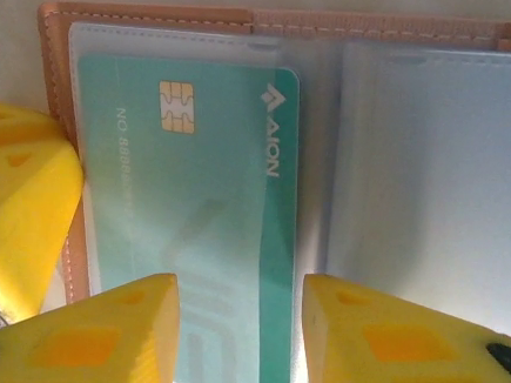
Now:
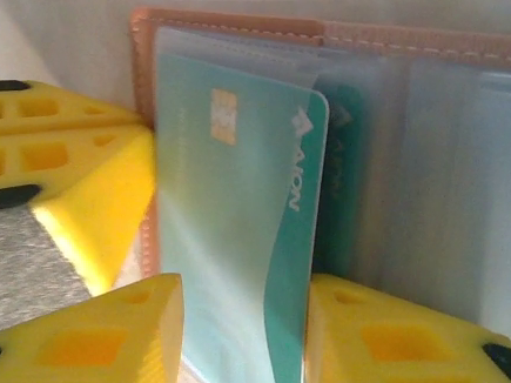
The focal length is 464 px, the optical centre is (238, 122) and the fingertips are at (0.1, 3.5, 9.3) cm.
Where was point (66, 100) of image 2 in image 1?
out of view
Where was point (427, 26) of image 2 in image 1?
[350, 10]
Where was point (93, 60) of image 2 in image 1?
out of view
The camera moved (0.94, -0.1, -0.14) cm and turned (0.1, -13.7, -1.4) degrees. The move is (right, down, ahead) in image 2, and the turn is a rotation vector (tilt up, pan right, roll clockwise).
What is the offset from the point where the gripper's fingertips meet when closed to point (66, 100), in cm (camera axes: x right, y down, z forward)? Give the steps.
In image 1: out of view, so can't triangulate
Estimated depth: about 12.3 cm
Right of the camera = (x - centre x) * depth / focal length = (66 - 238) * 12.3 / 464 = -4.6 cm
Down from the camera = (y - centre y) * depth / focal length = (100 - 122) * 12.3 / 464 = -0.6 cm
From the fingertips = (right, down, depth) - fingertips = (-4.6, -0.6, 12.3) - (0.1, 3.5, 9.3) = (-4.7, -4.1, 3.0) cm
Would the fingertips close on that exact spot? no
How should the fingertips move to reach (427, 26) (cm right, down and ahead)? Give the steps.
In image 1: (350, 10)
Lens distortion: small
With the camera's turn undone = (350, 10) rotated by (-0.1, 13.7, 1.4) degrees = (480, 5)
Parallax in x = 480 - 427 = 53 px
Pixels from centre = 480 - 238 = 242 px
Depth = (focal length * move right - pixels from centre * move ahead) / parallax = (464 * 0.94 - 242 * (-0.14)) / 53 = (436.16 - (-33.88)) / 53 = 470.04 / 53 = 8.9 cm
Right of the camera = (x - centre x) * depth / focal length = (427 - 238) * 8.9 / 464 = 3.6 cm
Down from the camera = (y - centre y) * depth / focal length = (26 - 122) * 8.9 / 464 = -1.8 cm
From the fingertips = (right, down, depth) - fingertips = (3.6, -1.8, 8.9) - (0.1, 3.5, 9.3) = (3.5, -5.3, -0.4) cm
Would the fingertips close on that exact spot? no
